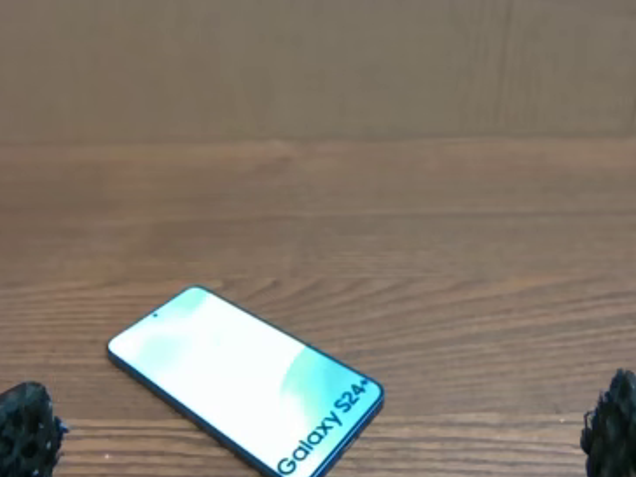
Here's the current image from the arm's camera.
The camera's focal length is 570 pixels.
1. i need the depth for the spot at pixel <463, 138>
59.9 centimetres.
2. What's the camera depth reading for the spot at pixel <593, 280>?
38.8 centimetres.
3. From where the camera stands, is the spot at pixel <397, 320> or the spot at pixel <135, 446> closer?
The spot at pixel <135, 446>.
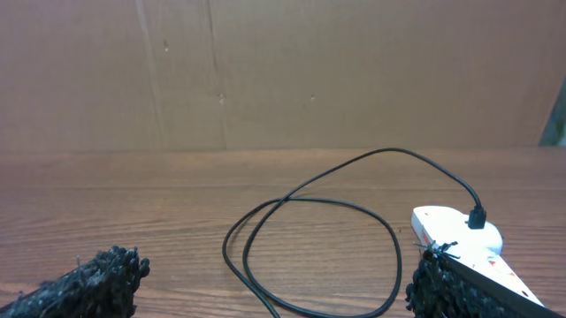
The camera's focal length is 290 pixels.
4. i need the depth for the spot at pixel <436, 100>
56.6 centimetres.
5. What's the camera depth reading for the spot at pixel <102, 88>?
61.5 centimetres.
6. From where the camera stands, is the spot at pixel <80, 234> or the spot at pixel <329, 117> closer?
The spot at pixel <80, 234>.
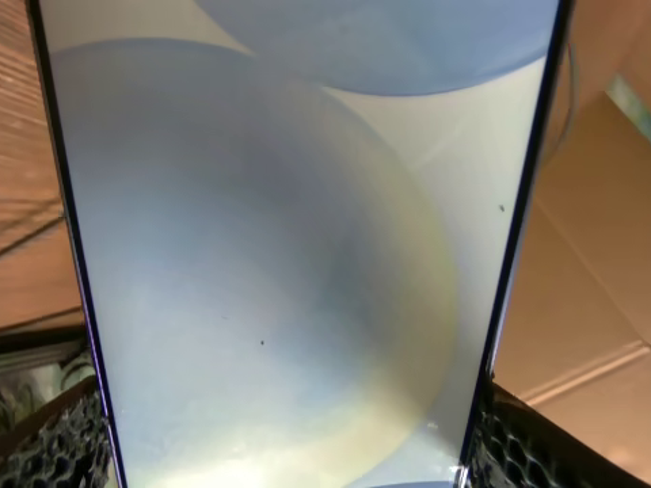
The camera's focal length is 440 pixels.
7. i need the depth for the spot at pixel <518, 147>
7.2 centimetres.
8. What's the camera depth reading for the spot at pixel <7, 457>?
5.8 centimetres.
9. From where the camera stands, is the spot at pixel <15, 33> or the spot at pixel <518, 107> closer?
The spot at pixel <518, 107>.
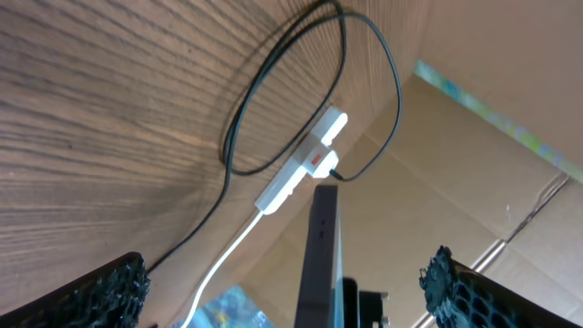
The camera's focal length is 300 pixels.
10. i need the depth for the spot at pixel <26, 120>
13.7 centimetres.
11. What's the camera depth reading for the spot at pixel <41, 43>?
12.2 centimetres.
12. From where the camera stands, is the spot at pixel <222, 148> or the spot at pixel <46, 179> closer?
The spot at pixel <46, 179>.
